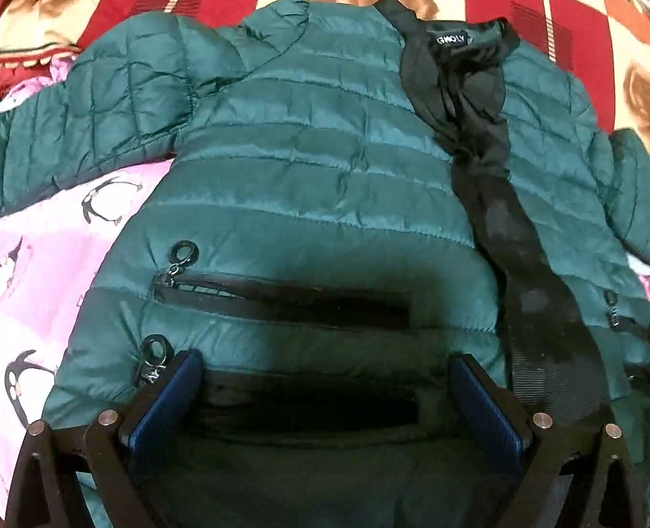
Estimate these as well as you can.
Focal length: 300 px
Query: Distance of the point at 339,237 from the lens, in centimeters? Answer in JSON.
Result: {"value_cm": 13.8}
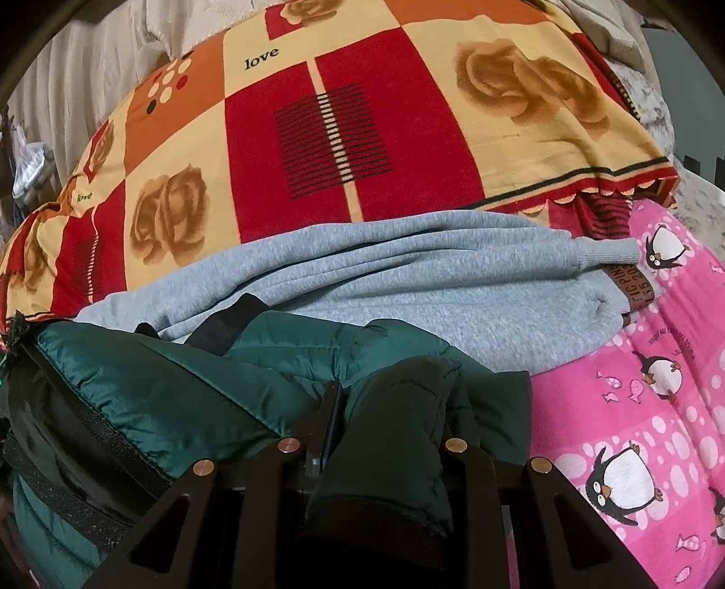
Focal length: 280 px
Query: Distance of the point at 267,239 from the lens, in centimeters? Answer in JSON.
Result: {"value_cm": 28.8}
